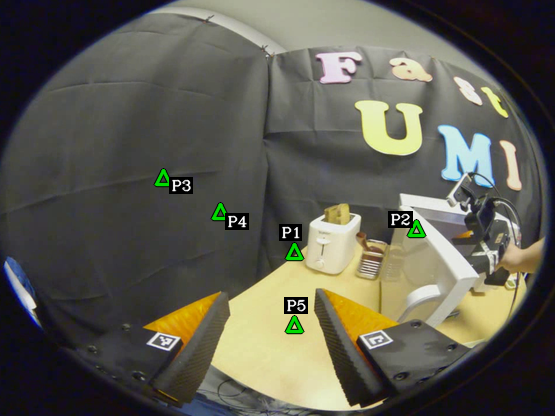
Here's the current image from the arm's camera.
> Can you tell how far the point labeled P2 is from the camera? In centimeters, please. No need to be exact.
27 centimetres
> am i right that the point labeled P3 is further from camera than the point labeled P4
no
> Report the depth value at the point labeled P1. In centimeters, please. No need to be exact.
104 centimetres
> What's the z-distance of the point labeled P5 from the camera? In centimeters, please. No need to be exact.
32 centimetres
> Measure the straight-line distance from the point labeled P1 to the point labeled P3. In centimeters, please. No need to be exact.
81 centimetres
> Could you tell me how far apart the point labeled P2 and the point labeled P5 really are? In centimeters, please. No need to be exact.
33 centimetres
